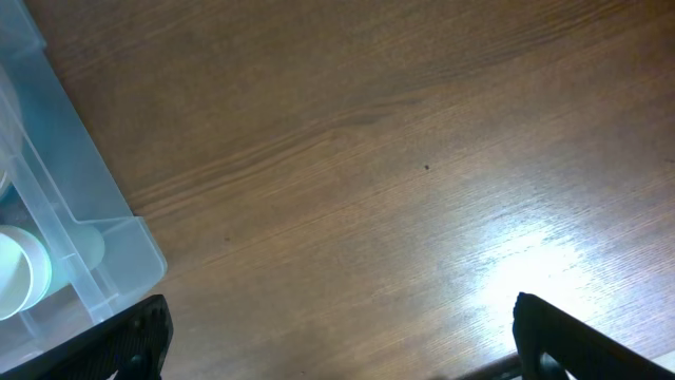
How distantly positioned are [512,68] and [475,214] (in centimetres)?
16.2

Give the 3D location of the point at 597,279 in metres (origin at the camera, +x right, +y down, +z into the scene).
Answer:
(0.295, 0.101, 0.380)

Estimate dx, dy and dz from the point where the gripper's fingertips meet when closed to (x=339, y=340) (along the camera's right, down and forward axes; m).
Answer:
(0.005, 0.136, 0.292)

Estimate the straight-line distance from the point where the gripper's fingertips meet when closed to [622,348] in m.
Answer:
0.063

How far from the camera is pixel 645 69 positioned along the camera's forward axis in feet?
1.191

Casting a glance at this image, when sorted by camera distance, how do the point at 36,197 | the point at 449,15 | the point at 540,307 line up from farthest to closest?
1. the point at 449,15
2. the point at 36,197
3. the point at 540,307

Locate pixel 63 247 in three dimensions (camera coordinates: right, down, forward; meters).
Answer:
(-0.211, 0.046, 0.265)

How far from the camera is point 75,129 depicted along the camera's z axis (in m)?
0.368

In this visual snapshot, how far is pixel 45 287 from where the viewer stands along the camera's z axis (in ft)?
0.920

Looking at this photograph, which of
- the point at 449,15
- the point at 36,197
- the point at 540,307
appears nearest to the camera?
the point at 540,307

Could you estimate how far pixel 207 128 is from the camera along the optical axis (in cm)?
37.0

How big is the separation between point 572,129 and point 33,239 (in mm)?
524

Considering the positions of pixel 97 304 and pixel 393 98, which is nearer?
pixel 97 304

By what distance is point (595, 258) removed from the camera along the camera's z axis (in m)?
0.378

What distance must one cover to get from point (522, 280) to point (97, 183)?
482 millimetres

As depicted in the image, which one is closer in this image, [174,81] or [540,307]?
[540,307]

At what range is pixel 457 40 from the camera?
14.26 inches

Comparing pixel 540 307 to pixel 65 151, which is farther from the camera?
pixel 65 151

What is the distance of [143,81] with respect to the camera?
0.367 metres

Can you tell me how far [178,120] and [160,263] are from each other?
15.8 cm

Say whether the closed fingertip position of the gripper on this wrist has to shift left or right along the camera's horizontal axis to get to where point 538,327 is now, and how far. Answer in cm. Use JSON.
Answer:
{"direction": "right", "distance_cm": 5.0}

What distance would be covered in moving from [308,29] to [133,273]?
32.9 cm

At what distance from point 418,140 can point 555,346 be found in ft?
1.012

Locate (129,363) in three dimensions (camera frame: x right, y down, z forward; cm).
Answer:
(-4.9, 4.1, 8.0)

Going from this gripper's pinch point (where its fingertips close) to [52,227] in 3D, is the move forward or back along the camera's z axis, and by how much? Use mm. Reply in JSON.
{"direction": "forward", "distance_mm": 166}

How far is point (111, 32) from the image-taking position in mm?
363

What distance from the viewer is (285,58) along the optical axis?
0.364 meters
